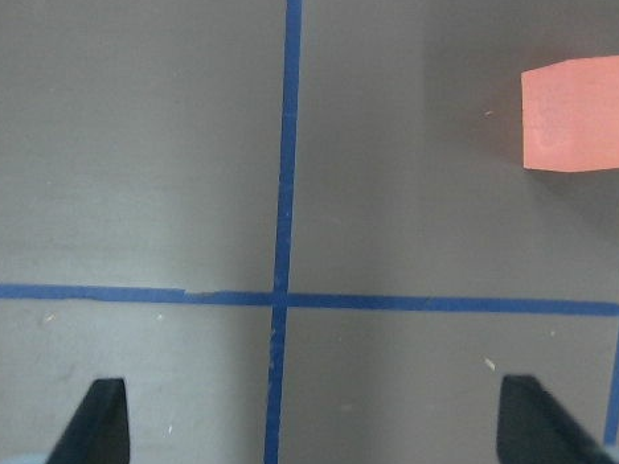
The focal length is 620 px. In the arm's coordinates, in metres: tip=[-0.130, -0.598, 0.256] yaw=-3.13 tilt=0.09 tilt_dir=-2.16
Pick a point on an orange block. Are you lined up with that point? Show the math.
Orange block: at (595, 111)
Where the gripper would land: (274, 253)
Error right in the picture ~ 0.179 m
Error up in the picture ~ 0.086 m
Picture right, in the arm's axes = (cos(yaw), sin(yaw)) = (cos(-3.13), sin(-3.13)) = (-1.000, -0.012)
Picture up, in the arm's axes = (-sin(yaw), cos(yaw)) = (0.012, -1.000)
Move = error right * picture right + error up * picture up = 0.179 * (-1.000, -0.012) + 0.086 * (0.012, -1.000) = (-0.178, -0.088) m
Target = tip + move = (-0.130, -0.598) + (-0.178, -0.088) = (-0.308, -0.686) m
Distance to move = sqrt((-0.178)**2 + (-0.088)**2) = 0.199 m
Lined up (within 0.02 m)? 0.199 >= 0.02, so no
